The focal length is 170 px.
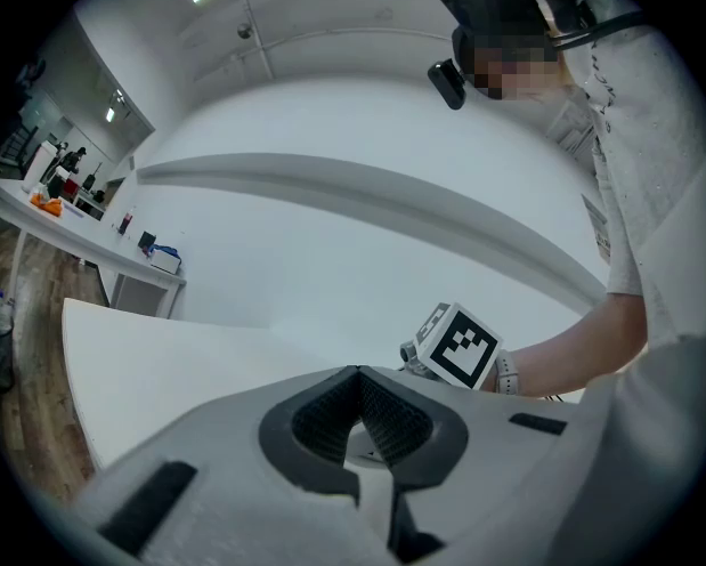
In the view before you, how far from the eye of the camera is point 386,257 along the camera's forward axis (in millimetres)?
692

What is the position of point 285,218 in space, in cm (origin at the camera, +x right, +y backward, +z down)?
(-32.1, -76.3, -30.7)

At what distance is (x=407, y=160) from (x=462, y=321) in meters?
0.711

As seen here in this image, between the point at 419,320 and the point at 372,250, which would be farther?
the point at 372,250

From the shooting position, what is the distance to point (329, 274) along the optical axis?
2.219ft

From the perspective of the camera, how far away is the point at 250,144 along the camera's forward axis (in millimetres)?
723

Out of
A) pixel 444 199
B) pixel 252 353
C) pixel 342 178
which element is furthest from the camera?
pixel 342 178

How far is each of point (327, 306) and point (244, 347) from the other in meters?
0.345

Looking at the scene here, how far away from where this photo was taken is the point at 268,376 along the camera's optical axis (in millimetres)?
268

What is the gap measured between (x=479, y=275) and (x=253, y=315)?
971 millimetres

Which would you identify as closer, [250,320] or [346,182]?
[250,320]

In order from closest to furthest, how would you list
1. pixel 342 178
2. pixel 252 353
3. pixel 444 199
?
pixel 252 353, pixel 444 199, pixel 342 178

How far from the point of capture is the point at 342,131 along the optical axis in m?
0.667

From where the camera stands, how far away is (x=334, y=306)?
641 millimetres

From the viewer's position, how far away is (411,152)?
59.5 centimetres

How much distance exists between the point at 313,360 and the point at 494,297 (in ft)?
2.555

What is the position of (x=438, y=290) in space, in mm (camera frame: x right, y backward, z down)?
(346, -653, 30)

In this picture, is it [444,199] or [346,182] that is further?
[346,182]

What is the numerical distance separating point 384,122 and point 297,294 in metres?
0.887

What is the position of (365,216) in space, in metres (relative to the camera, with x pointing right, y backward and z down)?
(0.056, -0.746, -0.302)

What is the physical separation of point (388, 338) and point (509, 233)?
720 millimetres

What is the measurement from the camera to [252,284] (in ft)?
2.208

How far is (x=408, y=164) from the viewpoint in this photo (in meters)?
0.591
